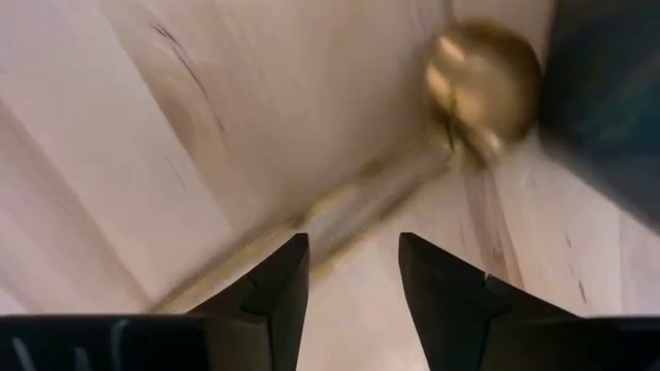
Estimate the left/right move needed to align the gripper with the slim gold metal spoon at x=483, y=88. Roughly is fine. Estimate: 4 centimetres to the right.
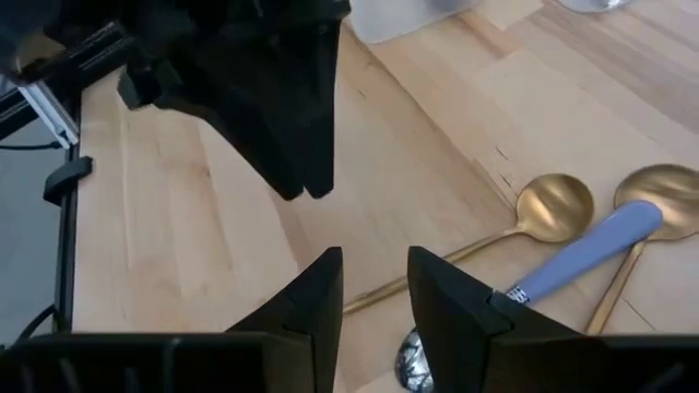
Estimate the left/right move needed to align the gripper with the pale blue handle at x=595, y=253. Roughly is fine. Estimate: 12 centimetres to the right.
